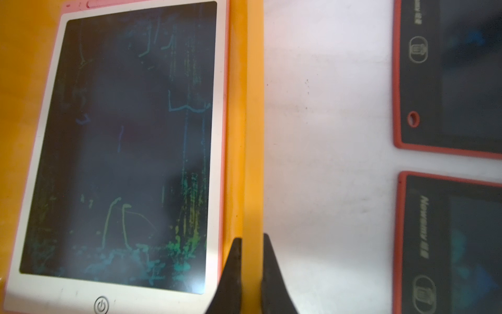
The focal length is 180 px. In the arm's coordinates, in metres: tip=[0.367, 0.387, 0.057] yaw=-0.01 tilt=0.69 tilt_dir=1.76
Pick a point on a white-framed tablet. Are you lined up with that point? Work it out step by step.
White-framed tablet: at (117, 245)
Spot straight below the gripper: (253, 235)
Gap right in the image ≈ -0.105 m
Gap up in the image ≈ -0.010 m
Image right, in the arm's axes = (cos(yaw), sin(yaw)) = (cos(-0.01), sin(-0.01)) = (1.000, -0.010)
Image up, in the arm's axes = (-sin(yaw), cos(yaw)) = (0.010, 1.000)
Move = gap right × image right + gap up × image up = -0.105 × (1.000, -0.010) + (-0.010) × (0.010, 1.000) = (-0.105, -0.009) m
New position = tip + move = (0.367, 0.387) + (-0.105, -0.009) = (0.262, 0.378) m
Distance to move = √((-0.105)² + (-0.009)²) = 0.105 m
Lined up (within 0.02 m)? 0.105 ≥ 0.02, so no
